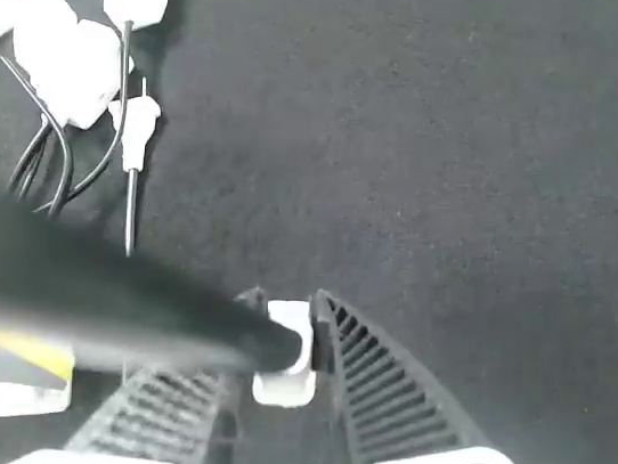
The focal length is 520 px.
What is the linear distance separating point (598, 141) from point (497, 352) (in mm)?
109

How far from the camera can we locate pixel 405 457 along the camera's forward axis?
0.263 feet

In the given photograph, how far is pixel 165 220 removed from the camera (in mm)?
250

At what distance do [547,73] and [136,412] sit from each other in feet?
0.796

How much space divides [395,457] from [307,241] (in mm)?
159

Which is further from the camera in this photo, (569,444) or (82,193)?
(82,193)

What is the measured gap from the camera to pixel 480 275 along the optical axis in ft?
0.717

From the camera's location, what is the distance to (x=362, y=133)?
0.828 feet

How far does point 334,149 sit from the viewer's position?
0.251 m

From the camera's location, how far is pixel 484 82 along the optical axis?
0.254 m

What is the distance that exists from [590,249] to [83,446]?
0.206m

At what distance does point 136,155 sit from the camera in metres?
0.261

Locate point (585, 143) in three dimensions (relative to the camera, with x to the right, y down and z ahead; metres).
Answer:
(0.126, -0.040, 0.234)

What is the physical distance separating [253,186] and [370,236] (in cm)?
6.2

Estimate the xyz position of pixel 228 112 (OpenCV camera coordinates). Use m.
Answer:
(-0.042, -0.062, 0.269)

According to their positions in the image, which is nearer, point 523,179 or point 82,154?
point 523,179

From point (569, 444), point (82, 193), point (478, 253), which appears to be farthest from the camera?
point (82, 193)

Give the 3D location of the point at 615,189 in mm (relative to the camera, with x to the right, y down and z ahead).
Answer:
(133, -18, 224)

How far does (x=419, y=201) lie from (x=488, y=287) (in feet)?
0.160

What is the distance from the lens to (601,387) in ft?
0.645

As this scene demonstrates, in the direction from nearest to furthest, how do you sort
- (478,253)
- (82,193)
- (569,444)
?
1. (569,444)
2. (478,253)
3. (82,193)

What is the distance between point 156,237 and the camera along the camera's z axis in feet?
0.810

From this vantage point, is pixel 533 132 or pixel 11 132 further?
pixel 11 132
